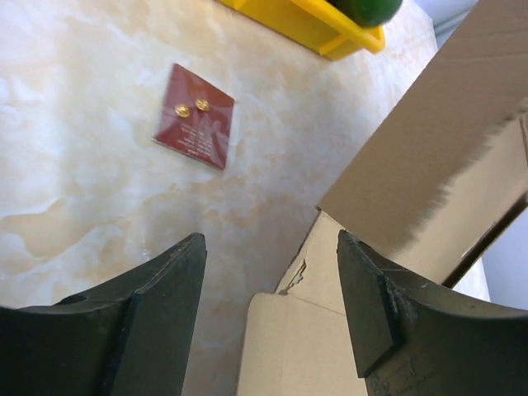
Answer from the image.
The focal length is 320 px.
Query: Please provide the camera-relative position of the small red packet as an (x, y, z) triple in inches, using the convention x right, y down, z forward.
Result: [-2.1, -1.9, 9.7]
